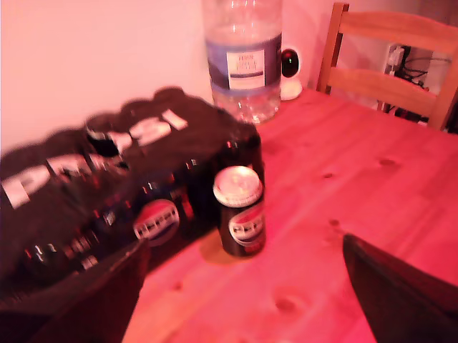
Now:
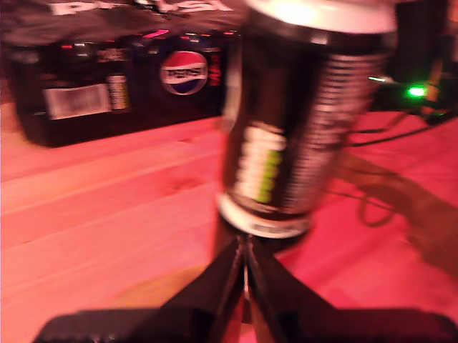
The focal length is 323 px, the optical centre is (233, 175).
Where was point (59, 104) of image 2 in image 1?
hidden
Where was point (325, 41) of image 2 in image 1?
moved
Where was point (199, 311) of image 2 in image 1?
on the gripper
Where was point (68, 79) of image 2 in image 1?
[41, 285]
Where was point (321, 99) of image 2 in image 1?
moved
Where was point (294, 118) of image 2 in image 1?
moved
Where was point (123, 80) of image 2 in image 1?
[97, 258]
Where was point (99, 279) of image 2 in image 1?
out of view
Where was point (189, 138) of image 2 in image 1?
[178, 280]
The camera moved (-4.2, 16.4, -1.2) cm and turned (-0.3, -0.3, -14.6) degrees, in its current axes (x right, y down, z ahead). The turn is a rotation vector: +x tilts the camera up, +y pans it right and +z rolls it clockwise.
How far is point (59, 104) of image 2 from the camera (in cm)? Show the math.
Match in image 1: hidden, so can't triangulate
Estimated depth ≈ 36.3 cm
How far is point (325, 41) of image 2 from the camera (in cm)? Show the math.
Match in image 1: it moved, so can't triangulate
Estimated depth ≈ 11.1 cm
